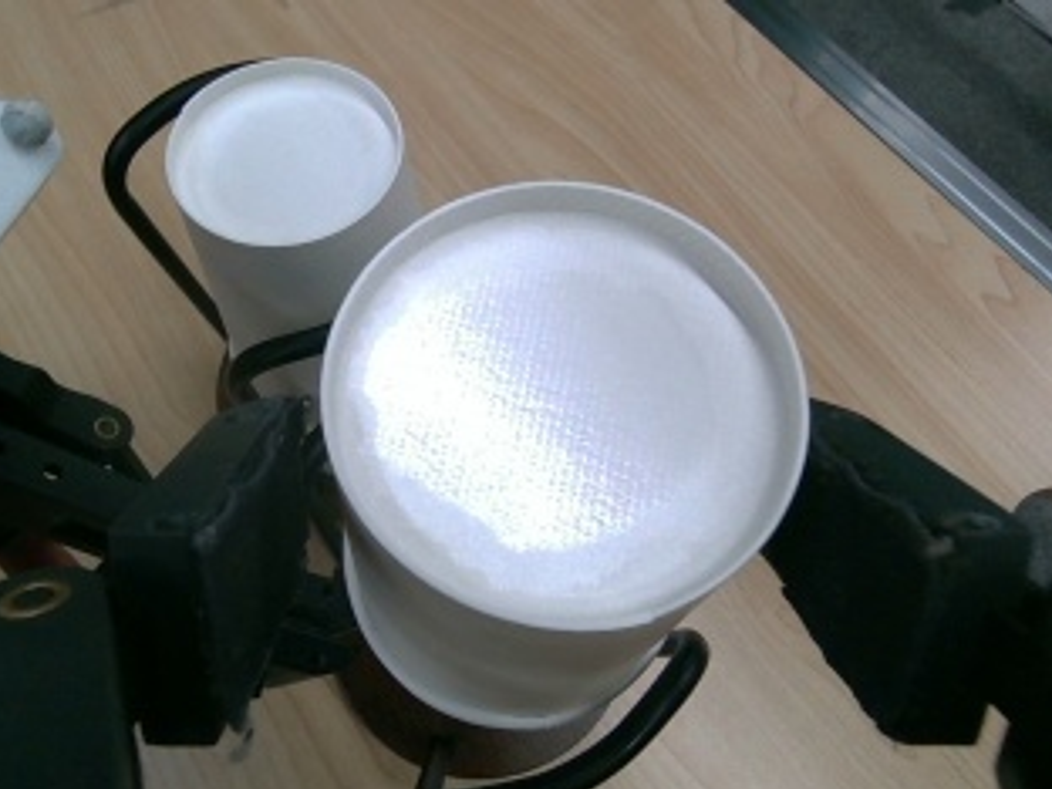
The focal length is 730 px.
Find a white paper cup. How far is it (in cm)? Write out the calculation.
Pixel: (284, 156)
Edge pixels: (189, 229), (402, 152)
Apparent span = sqrt((402 - 189)^2 + (229 - 152)^2) = 226 px
Actual span: about 5.1 cm
Distance = focal length * actual span / apparent span = 730 * 5.1 / 226 = 16.5 cm
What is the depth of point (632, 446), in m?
0.084
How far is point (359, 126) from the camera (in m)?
0.173
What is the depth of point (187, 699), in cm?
6.9
